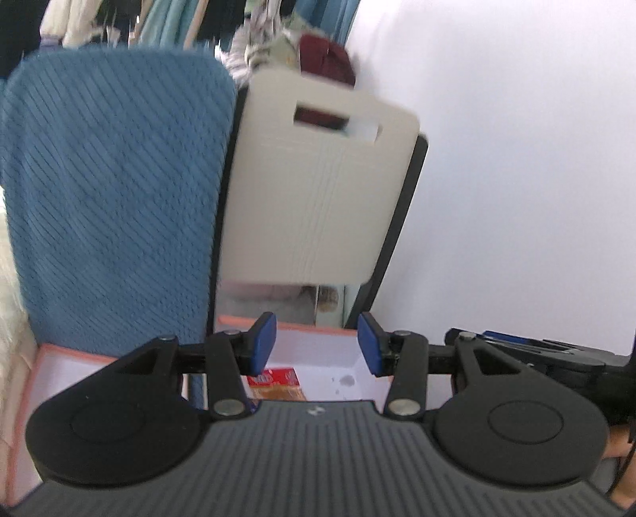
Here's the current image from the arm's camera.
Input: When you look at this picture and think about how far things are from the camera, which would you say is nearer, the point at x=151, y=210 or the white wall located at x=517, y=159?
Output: The point at x=151, y=210
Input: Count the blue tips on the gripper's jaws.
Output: Two blue tips.
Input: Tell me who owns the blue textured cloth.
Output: I can't tell who owns it from the photo.
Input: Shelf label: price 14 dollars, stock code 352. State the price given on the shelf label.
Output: 14 dollars.
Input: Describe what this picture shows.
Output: A black gripper with blue-tipped jaws is in front of a cream board with a handle slot and a hanging blue textured cloth, with clothes above and a plain pale wall to the right.
